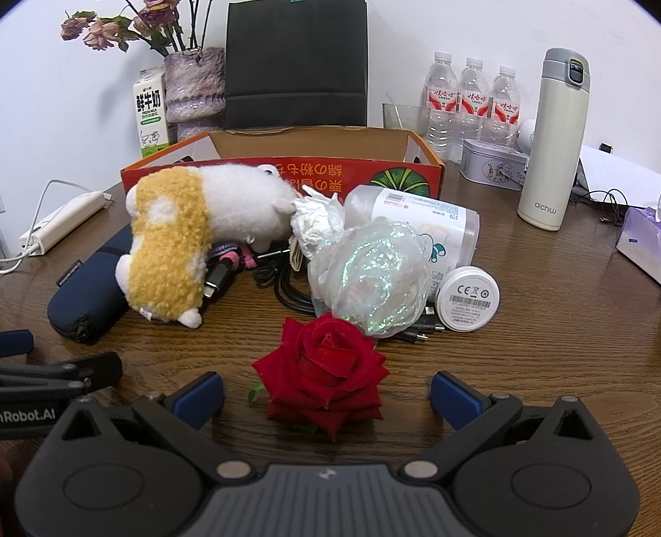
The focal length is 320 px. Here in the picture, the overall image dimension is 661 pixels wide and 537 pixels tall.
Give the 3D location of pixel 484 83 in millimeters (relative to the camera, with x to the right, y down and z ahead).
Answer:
(290, -363, 486)

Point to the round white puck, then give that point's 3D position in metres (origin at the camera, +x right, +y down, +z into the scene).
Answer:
(470, 298), at (0.082, 0.016, 0.174)

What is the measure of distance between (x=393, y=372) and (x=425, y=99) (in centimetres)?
53.6

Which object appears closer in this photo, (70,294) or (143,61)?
(70,294)

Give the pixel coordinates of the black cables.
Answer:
[285,287]

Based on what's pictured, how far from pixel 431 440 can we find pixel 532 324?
0.402 ft

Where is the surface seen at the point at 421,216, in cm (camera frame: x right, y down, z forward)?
(5.3, -3.1, 18.1)

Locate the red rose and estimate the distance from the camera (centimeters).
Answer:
(326, 375), 11.1 centimeters

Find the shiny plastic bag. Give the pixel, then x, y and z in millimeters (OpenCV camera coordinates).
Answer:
(371, 274), at (17, 2, 133)

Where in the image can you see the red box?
(285, 171)

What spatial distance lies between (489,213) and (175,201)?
34.3 centimetres

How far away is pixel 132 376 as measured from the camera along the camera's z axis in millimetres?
150

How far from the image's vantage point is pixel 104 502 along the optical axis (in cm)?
3.4

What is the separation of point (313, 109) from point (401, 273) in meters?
0.461

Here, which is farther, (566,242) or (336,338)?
(566,242)

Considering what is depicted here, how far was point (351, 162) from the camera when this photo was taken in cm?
25.8

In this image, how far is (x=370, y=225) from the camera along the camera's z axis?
0.148 m

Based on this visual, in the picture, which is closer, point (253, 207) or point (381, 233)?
point (381, 233)

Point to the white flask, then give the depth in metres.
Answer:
[553, 141], 0.277 metres

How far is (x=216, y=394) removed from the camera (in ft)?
0.393

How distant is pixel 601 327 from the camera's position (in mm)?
184

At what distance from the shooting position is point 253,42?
0.444 meters

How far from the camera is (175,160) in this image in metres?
0.374
